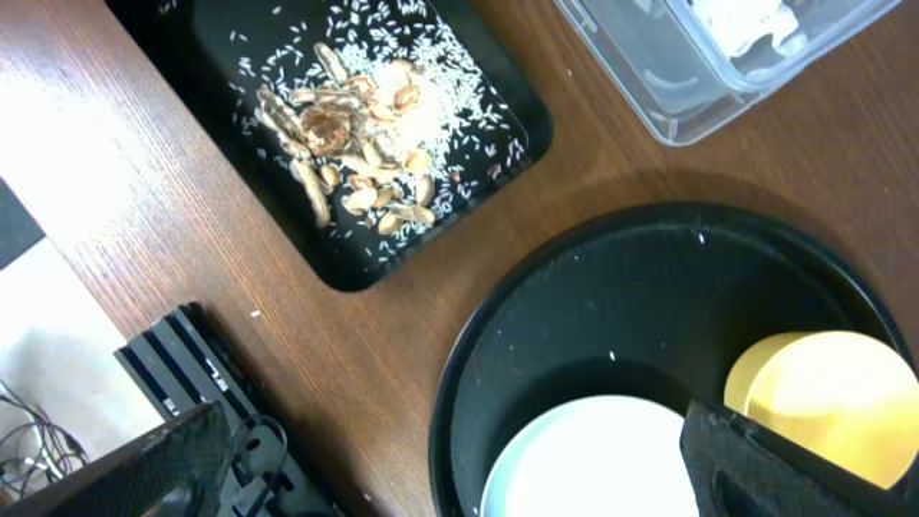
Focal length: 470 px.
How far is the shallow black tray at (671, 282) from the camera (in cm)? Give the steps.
True span ≈ 31.6 cm
Edge pixels: (436, 401), (842, 261)
Span in the image = sqrt((842 - 436)^2 + (401 - 261)^2) = 429 px
Distance from the camera = focal length * true span / span in the image = 470 * 31.6 / 429 = 34.6 cm
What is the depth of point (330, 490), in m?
0.362
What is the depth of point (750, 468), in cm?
7.4
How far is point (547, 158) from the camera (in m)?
0.349
